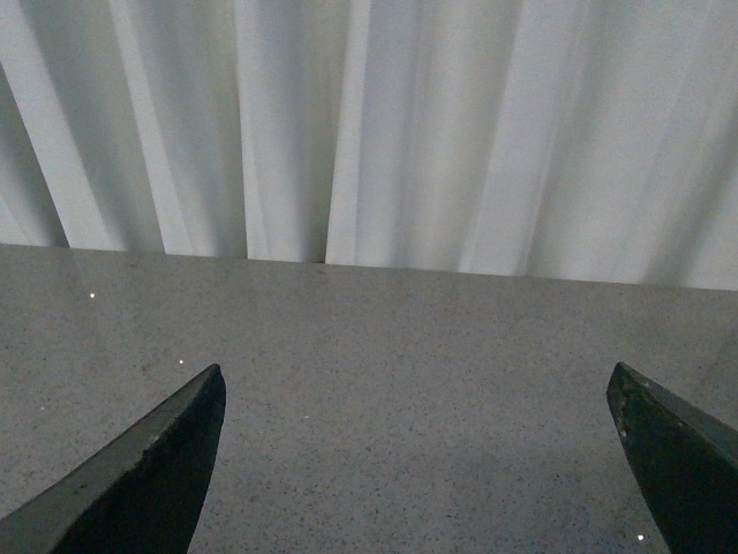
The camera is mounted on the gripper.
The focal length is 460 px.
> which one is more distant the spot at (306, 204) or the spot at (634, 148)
the spot at (306, 204)
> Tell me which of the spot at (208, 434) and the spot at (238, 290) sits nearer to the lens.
the spot at (208, 434)
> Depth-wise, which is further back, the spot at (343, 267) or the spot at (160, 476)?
the spot at (343, 267)
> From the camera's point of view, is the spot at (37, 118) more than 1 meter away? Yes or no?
no
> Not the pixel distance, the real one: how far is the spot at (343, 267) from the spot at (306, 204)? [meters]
0.11 meters
